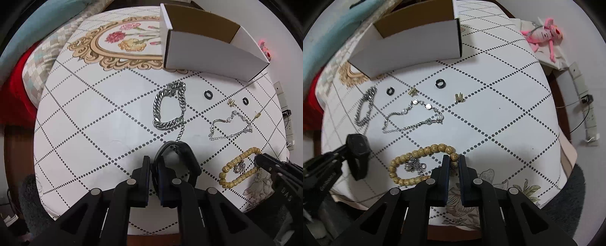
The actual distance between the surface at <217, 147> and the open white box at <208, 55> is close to 128 mm.
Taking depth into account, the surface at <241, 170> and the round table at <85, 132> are 233 mm apart.
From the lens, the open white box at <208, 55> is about 125 mm away.
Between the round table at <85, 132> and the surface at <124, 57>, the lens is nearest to the round table at <85, 132>.
